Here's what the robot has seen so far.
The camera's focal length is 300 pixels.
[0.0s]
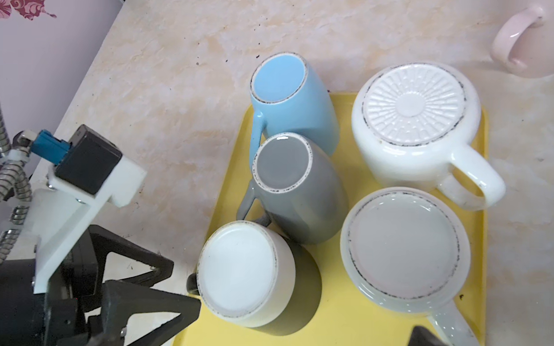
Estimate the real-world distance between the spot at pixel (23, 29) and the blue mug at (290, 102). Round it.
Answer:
63 cm
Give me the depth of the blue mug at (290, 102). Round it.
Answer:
27 cm
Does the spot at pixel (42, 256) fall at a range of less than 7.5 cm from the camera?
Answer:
no
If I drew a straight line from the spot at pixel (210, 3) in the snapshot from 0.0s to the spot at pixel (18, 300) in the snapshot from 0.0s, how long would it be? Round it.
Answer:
54 cm
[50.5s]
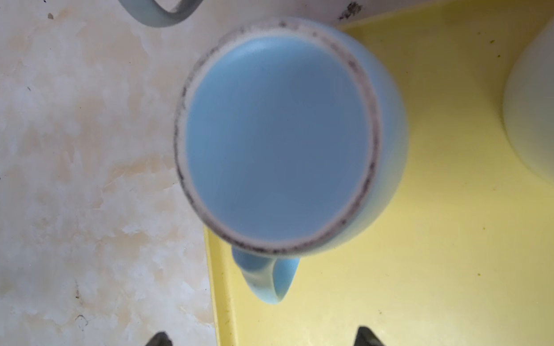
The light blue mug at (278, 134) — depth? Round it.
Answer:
8 cm
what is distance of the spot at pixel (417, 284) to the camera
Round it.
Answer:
17 cm
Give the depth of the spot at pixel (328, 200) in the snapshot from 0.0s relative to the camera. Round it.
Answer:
26 cm
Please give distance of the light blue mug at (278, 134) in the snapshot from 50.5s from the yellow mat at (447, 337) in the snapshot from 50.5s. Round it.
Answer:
15 cm
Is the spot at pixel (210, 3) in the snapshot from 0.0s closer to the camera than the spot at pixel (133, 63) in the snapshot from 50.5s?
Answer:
no
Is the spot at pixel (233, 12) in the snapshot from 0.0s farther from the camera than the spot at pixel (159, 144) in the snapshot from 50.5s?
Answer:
yes
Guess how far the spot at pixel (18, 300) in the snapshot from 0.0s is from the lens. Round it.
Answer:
16 cm
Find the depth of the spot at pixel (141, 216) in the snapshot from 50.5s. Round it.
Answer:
22 cm
